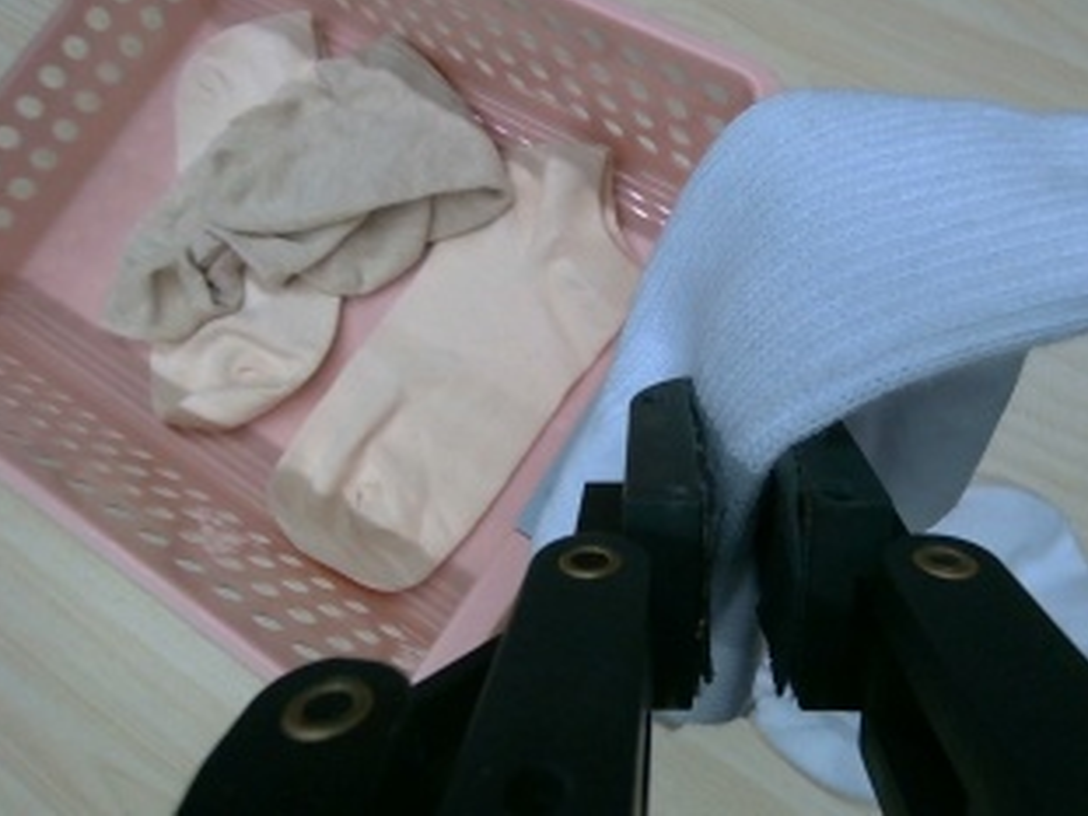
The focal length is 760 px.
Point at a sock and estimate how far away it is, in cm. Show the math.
Location: (414, 439)
Edges: (324, 562), (607, 179)
Size in the image = √((607 − 324)² + (562 − 179)²) = 476 px
Real size ≈ 17.2 cm
Depth = focal length × real size / size in the image = 760 × 17.2 / 476 = 27.5 cm
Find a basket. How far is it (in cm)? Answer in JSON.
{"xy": [36, 190], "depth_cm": 31.7}
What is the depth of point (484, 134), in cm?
29.8
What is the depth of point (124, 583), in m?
0.291
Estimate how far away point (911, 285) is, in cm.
8.2
